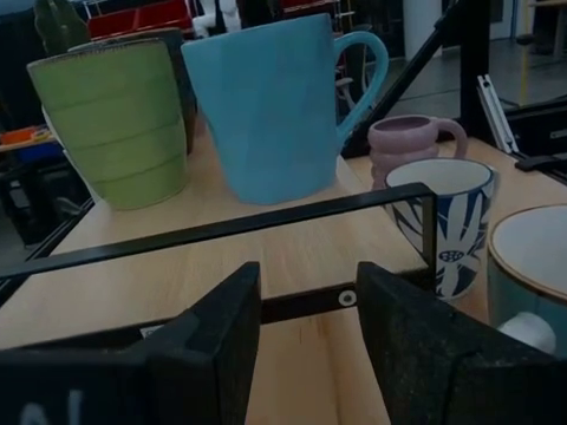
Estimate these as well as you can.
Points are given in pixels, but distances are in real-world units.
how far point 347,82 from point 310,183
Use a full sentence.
In the real scene, point 347,82 and point 310,183 are separated by 2.79 m, point to point.
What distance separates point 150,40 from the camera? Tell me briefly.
The scene depth at point 150,40 is 0.24 m.
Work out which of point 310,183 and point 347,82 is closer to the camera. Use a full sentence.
Of point 310,183 and point 347,82, the one in front from the camera's view is point 310,183.
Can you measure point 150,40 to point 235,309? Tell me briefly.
The distance separating point 150,40 and point 235,309 is roughly 0.22 m.
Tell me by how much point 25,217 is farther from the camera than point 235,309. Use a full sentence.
Seen from the camera, point 25,217 lies further off than point 235,309 by about 2.70 m.
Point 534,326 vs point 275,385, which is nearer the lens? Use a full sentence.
Measured from the camera, the closer of point 534,326 and point 275,385 is point 534,326.
